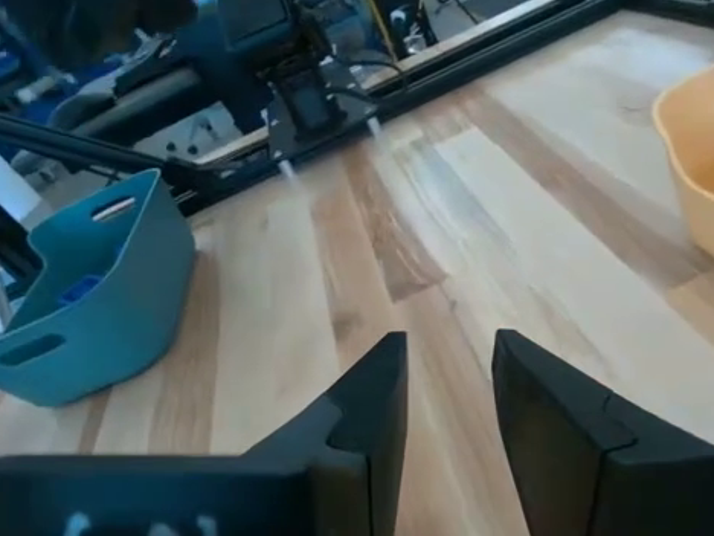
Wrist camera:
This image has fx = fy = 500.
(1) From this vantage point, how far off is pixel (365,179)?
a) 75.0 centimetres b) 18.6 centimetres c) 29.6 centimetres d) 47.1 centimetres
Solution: d
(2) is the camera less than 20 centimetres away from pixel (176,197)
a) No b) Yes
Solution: a
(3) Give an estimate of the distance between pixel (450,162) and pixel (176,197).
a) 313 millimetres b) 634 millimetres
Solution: a
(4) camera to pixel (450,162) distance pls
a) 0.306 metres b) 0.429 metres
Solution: b
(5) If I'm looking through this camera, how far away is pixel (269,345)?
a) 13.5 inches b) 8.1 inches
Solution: a
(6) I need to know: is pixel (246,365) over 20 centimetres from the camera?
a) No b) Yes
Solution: b
